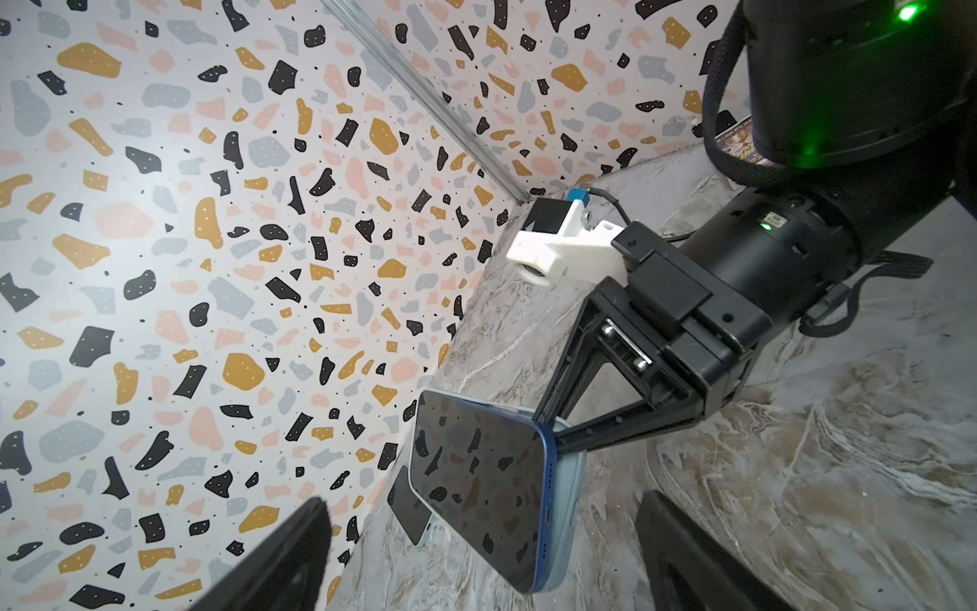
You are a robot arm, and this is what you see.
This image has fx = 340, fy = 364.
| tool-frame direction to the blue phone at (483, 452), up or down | down |
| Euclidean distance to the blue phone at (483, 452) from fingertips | 10.2 centimeters |
